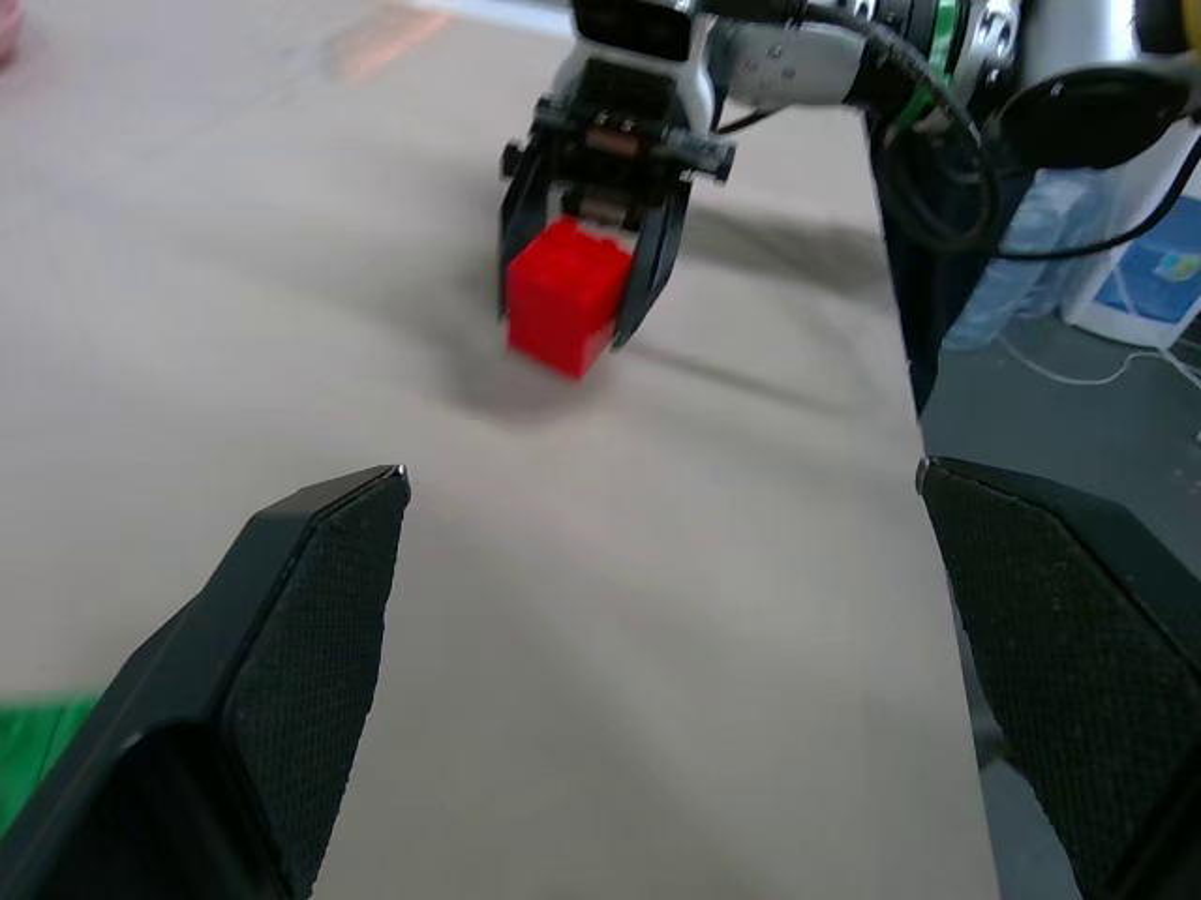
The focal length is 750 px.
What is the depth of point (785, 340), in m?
0.329
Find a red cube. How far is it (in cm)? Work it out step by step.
Position in the image: (569, 276)
Edge pixels: (531, 357), (596, 236)
Size in pixels = sqrt((596 - 531)^2 + (357 - 236)^2) = 137 px
True size: about 5.1 cm
Distance = focal length * true size / size in pixels = 750 * 5.1 / 137 = 27.9 cm
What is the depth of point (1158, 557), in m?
0.068
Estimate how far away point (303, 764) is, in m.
0.068
